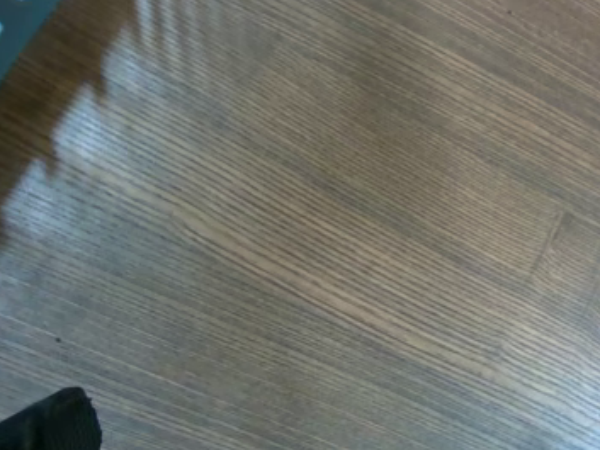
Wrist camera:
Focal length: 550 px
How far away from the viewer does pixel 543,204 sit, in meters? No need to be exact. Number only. 0.26
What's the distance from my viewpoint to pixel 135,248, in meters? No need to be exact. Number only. 0.25
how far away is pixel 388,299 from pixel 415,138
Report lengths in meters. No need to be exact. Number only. 0.08
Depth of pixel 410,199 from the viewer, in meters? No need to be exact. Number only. 0.26
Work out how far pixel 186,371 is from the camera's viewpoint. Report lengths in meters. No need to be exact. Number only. 0.25
